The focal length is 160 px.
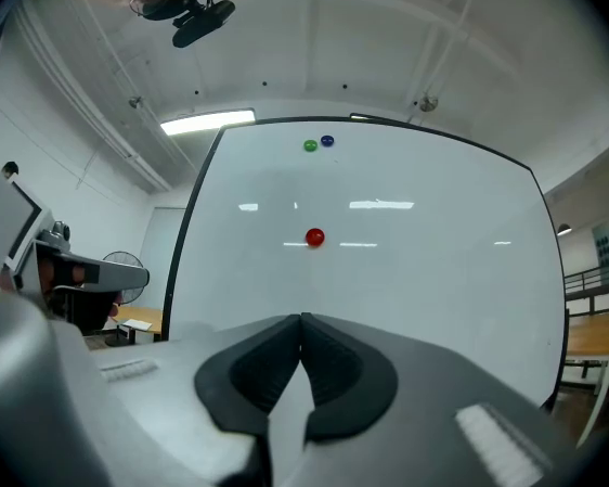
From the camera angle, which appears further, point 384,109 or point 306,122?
point 384,109

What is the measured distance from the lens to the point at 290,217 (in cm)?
27.5

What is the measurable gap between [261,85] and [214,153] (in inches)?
87.15

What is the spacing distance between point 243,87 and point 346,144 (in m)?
2.38

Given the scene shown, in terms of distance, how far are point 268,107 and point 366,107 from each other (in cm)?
136.6

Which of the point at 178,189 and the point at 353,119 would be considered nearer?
the point at 353,119

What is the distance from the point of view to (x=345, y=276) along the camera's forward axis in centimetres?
24.4

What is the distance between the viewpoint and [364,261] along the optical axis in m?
0.25

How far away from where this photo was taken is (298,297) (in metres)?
0.24

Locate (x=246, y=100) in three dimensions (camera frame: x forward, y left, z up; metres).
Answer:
(1.703, 0.793, 1.961)

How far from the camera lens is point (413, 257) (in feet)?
0.80

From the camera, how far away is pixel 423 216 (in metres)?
0.26

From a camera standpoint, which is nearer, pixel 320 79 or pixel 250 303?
pixel 250 303

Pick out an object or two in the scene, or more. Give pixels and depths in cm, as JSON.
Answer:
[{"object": "red magnet", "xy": [313, 239], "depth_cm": 25.6}, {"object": "green magnet", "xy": [309, 144], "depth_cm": 30.8}]

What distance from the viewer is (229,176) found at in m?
0.31

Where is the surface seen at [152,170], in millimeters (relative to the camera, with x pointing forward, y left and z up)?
(1782, 2318, 1066)

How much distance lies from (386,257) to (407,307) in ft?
0.28

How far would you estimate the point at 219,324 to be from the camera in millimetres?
232
